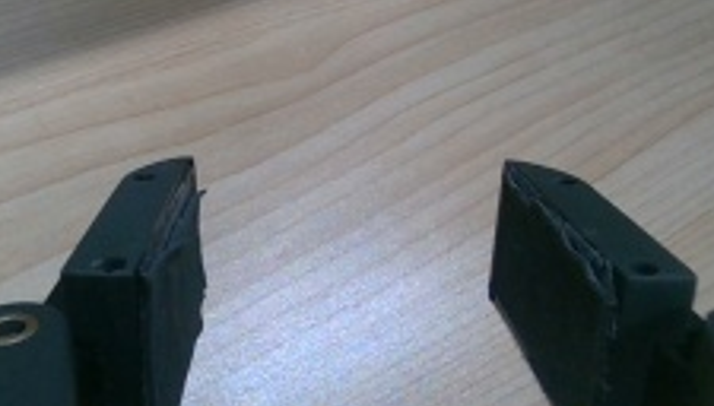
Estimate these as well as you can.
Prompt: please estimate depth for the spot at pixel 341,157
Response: That's 18.0 centimetres.

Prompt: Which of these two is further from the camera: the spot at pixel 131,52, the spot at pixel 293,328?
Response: The spot at pixel 131,52 is the more distant one.

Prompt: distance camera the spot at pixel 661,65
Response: The depth is 23.2 centimetres.

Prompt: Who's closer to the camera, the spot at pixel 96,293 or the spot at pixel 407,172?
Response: Pretty sure it's the spot at pixel 96,293.

